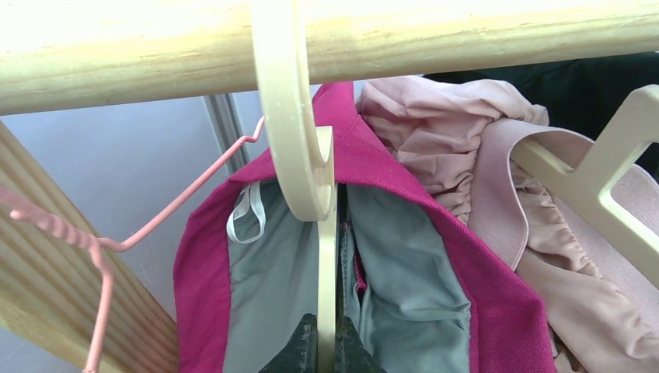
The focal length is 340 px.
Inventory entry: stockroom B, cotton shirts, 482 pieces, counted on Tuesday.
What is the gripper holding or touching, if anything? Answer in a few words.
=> A cream-coloured clothes hanger
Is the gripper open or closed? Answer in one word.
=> Closed
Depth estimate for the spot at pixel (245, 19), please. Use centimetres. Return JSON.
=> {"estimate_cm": 7.7}
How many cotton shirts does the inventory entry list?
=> The entry lists 482 pieces.
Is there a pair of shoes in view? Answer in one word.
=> No
